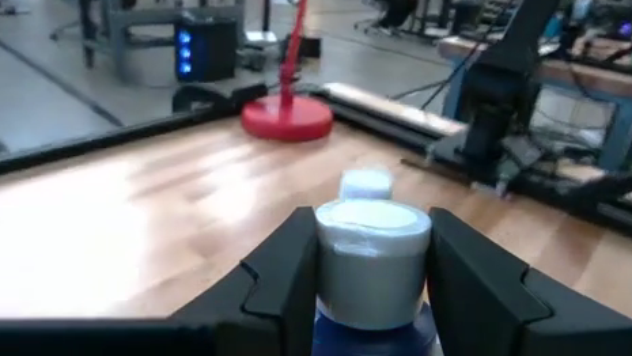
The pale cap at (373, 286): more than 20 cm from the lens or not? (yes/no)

No

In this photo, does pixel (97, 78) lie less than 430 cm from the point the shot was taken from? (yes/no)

Yes

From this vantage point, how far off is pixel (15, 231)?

43.3 cm

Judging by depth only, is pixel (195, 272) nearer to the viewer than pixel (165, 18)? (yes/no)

Yes

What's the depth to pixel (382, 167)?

64.8 cm

